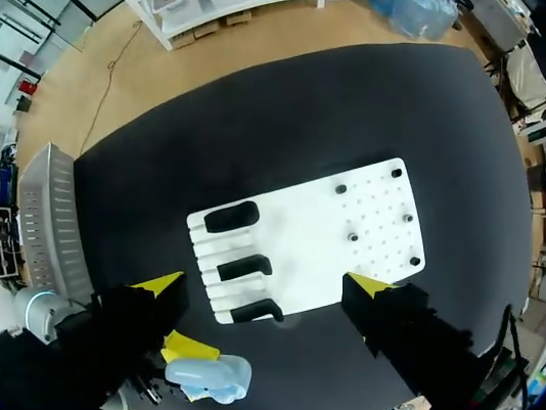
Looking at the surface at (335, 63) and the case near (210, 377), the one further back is the surface at (335, 63).
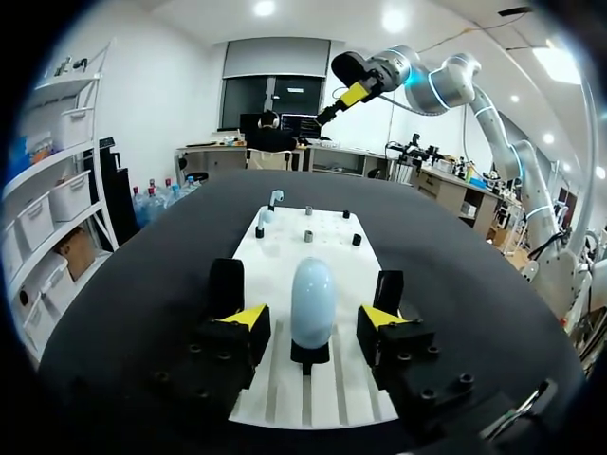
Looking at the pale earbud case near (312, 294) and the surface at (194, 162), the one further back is the surface at (194, 162).
